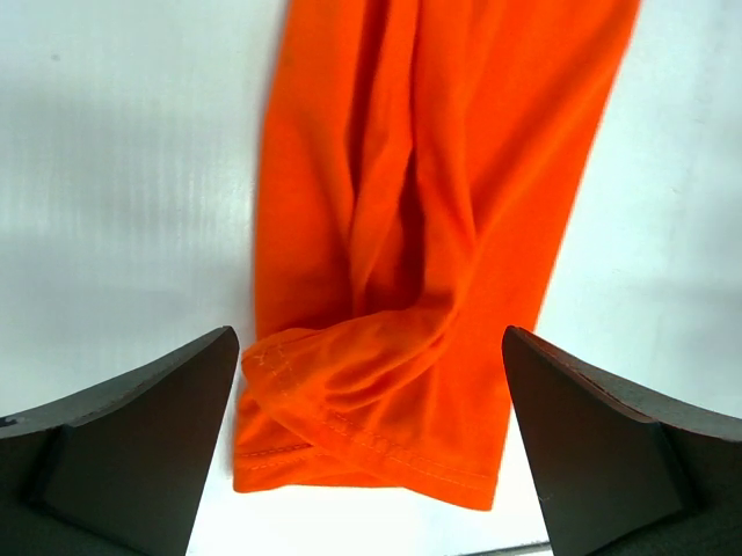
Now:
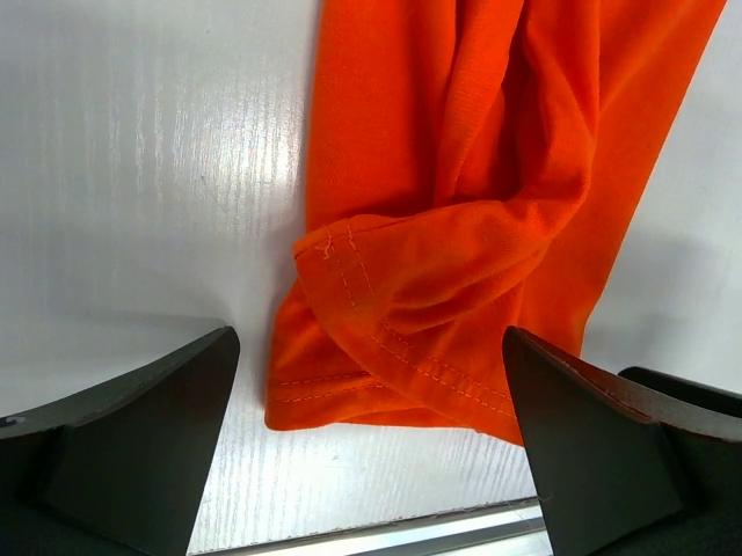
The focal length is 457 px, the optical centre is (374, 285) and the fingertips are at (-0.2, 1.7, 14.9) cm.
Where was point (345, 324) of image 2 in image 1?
[286, 409]
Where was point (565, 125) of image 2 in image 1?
[438, 253]
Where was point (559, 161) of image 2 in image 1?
[435, 280]
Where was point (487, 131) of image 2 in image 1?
[386, 256]
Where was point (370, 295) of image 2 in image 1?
[298, 388]
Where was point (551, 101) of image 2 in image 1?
[429, 234]
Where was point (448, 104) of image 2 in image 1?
[352, 242]
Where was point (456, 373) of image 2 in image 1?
[387, 442]
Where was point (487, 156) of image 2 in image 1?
[391, 273]
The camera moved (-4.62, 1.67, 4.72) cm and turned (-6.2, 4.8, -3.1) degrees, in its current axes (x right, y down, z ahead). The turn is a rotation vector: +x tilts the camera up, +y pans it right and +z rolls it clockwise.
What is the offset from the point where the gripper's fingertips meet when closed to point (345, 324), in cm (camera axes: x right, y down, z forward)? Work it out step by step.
Match in image 1: (286, 409)
Lens distortion: small
Corrected for the turn = (286, 409) rotated by (6.2, -4.8, 3.1) degrees = (243, 353)
Disparity in x = 243 - 345 = -102 px
Pixels from centre = 243 - 374 = -131 px
Depth = (focal length · move right - pixels from centre · move ahead) / disparity = (457 · (-4.62) - (-131) · 4.72) / (-102) = (-2111.34 - (-618.32)) / (-102) = -1493.02 / (-102) = 14.6 cm
Right of the camera = (x - centre x) · depth / focal length = (345 - 374) · 14.6 / 457 = -0.9 cm
Down from the camera = (y - centre y) · depth / focal length = (324 - 285) · 14.6 / 457 = 1.2 cm
From the fingertips = (right, down, depth) - fingertips = (-0.9, 1.2, 14.6) - (-0.2, 1.7, 14.9) = (-0.7, -0.5, -0.3) cm
If I closed now, would that point be between the fingertips? yes
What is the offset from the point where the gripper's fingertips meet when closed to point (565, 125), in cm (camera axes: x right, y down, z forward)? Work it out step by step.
Match in image 1: (438, 253)
Lens distortion: small
Corrected for the turn = (438, 253) rotated by (6.2, -4.8, 3.1) degrees = (403, 206)
Disparity in x = 403 - 565 = -162 px
Pixels from centre = 403 - 374 = 29 px
Depth = (focal length · move right - pixels from centre · move ahead) / disparity = (457 · (-4.62) - 29 · 4.72) / (-162) = (-2111.34 - 136.88) / (-162) = -2248.22 / (-162) = 13.9 cm
Right of the camera = (x - centre x) · depth / focal length = (565 - 374) · 13.9 / 457 = 5.8 cm
Down from the camera = (y - centre y) · depth / focal length = (125 - 285) · 13.9 / 457 = -4.9 cm
From the fingertips = (right, down, depth) - fingertips = (5.8, -4.9, 13.9) - (-0.2, 1.7, 14.9) = (6.0, -6.6, -1.0) cm
If I closed now, would that point be between the fingertips? no
